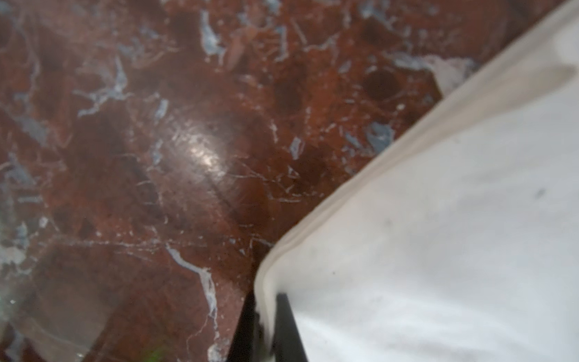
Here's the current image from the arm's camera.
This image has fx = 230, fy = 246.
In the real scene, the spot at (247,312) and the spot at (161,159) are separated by 5.7 cm, point to point.
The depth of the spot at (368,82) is 6.6 cm.
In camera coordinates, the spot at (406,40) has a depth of 6.2 cm.
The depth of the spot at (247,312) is 8.2 cm.
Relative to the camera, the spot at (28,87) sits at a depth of 6.3 cm.
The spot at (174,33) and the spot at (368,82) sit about 5.4 cm from each other.
